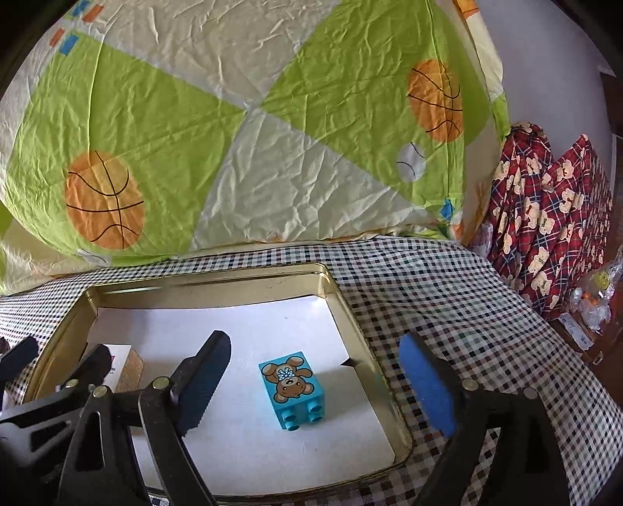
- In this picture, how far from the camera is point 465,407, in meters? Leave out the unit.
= 0.057
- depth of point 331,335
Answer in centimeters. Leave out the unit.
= 20.8
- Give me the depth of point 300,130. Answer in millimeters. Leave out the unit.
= 281
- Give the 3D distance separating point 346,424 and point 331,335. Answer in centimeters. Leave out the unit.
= 8.8
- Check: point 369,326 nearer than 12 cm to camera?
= No.
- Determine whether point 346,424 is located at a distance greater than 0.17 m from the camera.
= No.
